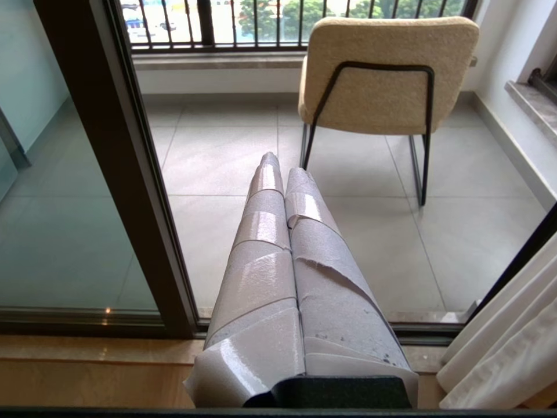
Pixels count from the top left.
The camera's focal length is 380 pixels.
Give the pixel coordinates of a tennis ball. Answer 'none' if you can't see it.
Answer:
none
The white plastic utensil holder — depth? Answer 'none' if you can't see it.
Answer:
none
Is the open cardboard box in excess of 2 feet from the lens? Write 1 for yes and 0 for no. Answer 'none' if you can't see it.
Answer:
none
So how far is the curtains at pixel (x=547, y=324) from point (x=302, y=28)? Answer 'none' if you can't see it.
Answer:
6.5 feet
